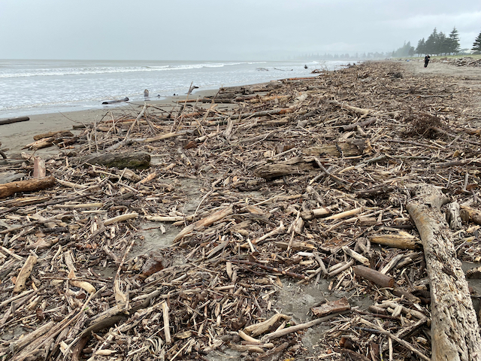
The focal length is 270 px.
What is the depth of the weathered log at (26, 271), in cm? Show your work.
Opposite edges: (33, 255), (15, 292)
True span ≈ 39.1 cm
Span in the image = √((33 - 15)² + (292 - 255)²) = 41 px
Distance = focal length × true span / span in the image = 270 × 39.1 / 41 = 257.5 cm
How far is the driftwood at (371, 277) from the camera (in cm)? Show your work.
Opposite edges: (353, 267), (393, 285)
True span ≈ 37.4 cm
Span in the image = √((393 - 353)² + (285 - 267)²) = 44 px
Distance = focal length × true span / span in the image = 270 × 37.4 / 44 = 229.5 cm
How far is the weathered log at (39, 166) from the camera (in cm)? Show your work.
Opposite edges: (39, 156), (38, 177)
True span ≈ 36.0 cm
Span in the image = √((39 - 38)² + (177 - 156)²) = 21 px
Distance = focal length × true span / span in the image = 270 × 36.0 / 21 = 462.9 cm
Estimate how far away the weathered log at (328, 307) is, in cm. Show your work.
Opposite edges: (312, 312), (349, 303)
True span ≈ 29.7 cm
Span in the image = √((349 - 312)² + (312 - 303)²) = 38 px
Distance = focal length × true span / span in the image = 270 × 29.7 / 38 = 211.0 cm
